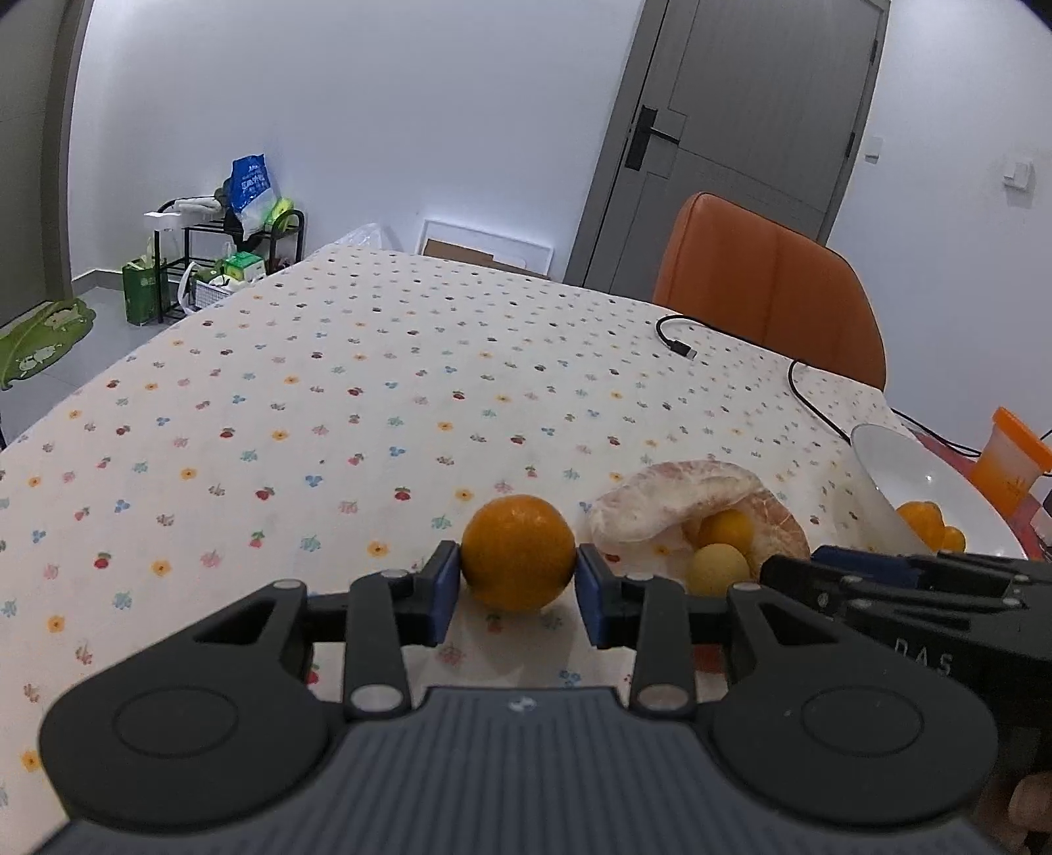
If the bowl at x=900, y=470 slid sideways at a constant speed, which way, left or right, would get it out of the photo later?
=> left
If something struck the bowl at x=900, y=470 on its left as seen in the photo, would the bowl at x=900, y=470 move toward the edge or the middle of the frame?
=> the edge
